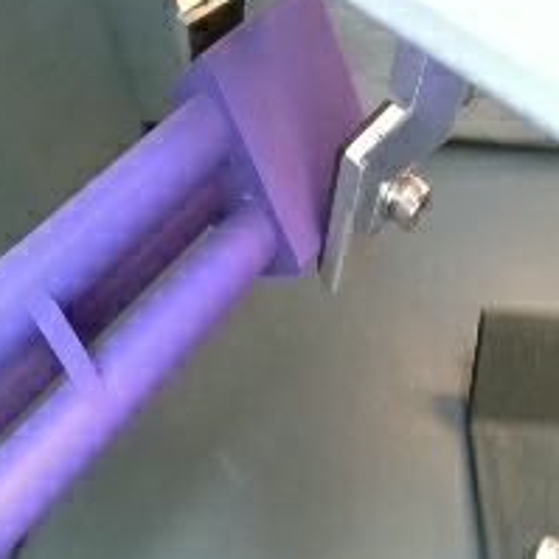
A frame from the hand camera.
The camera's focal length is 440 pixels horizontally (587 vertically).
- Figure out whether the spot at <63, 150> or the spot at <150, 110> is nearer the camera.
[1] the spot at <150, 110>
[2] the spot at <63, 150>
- 2
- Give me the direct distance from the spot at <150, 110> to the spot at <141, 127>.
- 0.012 metres
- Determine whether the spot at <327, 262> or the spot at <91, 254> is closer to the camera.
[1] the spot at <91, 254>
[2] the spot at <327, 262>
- 1
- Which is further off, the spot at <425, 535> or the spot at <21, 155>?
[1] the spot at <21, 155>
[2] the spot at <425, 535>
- 1
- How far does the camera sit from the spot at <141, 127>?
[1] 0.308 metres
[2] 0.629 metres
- 1
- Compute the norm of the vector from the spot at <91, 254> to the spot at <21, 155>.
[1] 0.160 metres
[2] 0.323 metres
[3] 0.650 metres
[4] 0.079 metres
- 1
